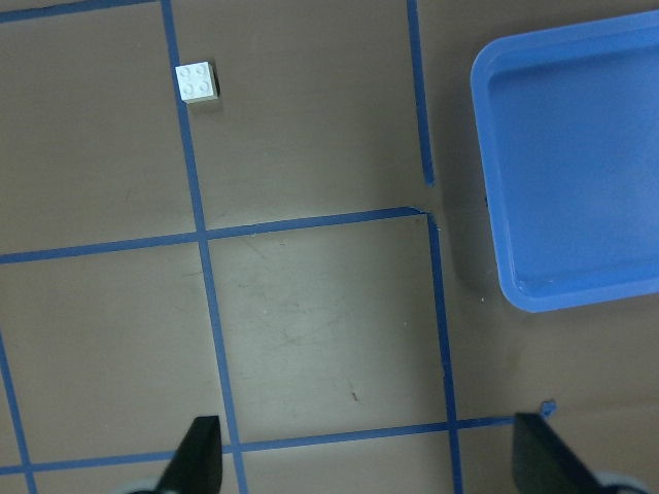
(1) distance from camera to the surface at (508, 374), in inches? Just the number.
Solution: 20.2
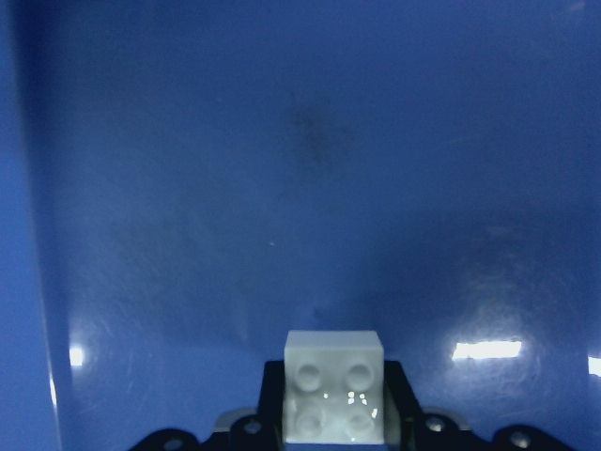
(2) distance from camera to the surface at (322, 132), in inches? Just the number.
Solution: 7.4
